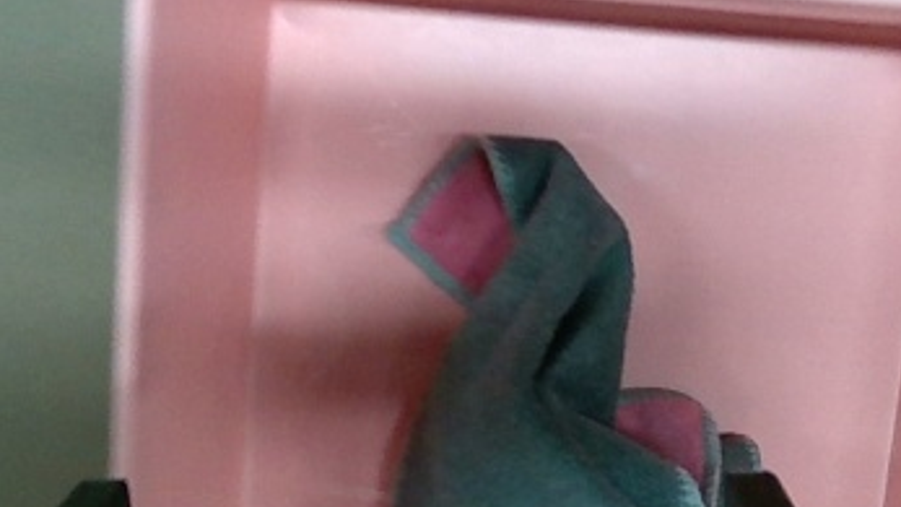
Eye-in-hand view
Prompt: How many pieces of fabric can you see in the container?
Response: Just one

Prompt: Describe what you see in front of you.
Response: A crumpled, folded cloth lies in a pink tray or bin. The cloth is dark grey-teal on one side, with magenta showing where it folds over. A plain greyish-green surface is visible to the left of the container, and dark gripper tips show at the bottom edge of the view.

Prompt: How far to go forward till I'm level with the cloth at (530, 406) (inches)? Round it. Just the number.
Response: 5

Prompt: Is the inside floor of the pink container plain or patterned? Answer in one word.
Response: Plain

Prompt: Operator check: the cloth at (530, 406) left or right of TCP?
Response: right

